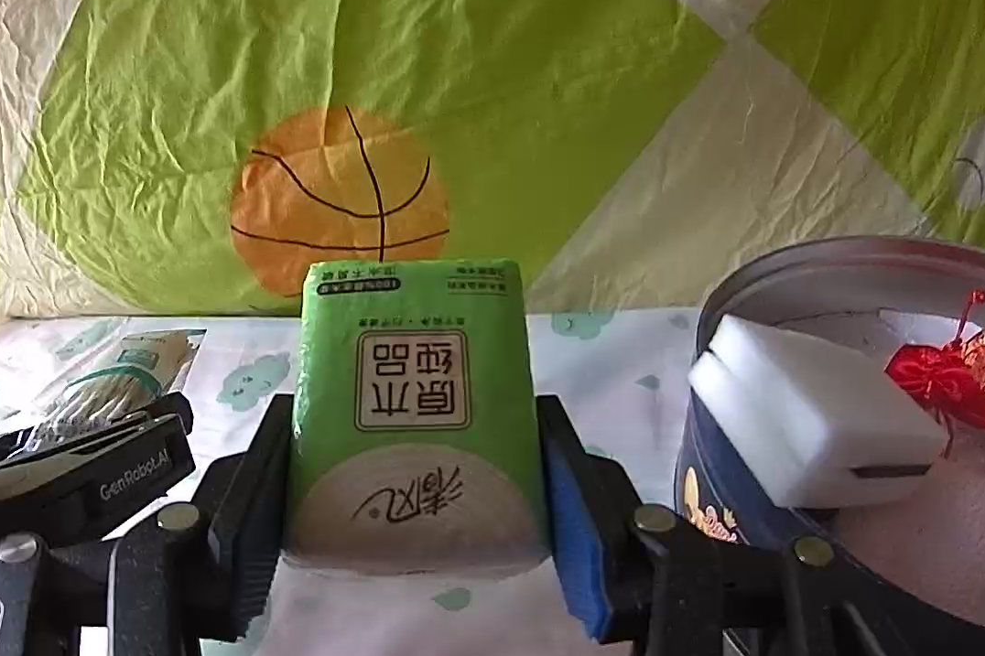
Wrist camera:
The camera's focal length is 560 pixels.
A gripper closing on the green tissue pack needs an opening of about 5 cm.
